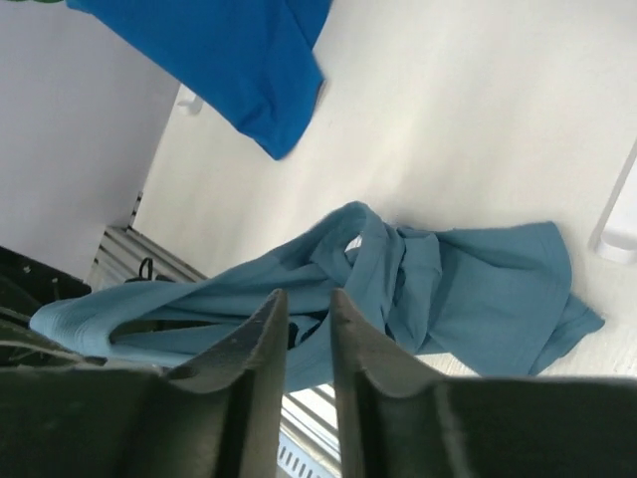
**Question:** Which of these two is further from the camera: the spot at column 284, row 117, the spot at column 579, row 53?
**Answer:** spot at column 284, row 117

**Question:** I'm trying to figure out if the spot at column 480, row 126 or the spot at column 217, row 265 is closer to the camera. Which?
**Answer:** spot at column 480, row 126

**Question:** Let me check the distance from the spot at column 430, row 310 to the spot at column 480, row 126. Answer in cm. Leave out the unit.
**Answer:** 20.3

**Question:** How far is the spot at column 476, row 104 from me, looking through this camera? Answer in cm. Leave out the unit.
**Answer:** 42.1

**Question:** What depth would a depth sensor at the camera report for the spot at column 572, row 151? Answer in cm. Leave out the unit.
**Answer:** 36.7

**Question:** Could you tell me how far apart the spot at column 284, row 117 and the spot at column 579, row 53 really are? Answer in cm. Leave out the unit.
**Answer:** 35.0

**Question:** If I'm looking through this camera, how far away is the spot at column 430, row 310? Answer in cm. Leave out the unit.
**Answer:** 38.1

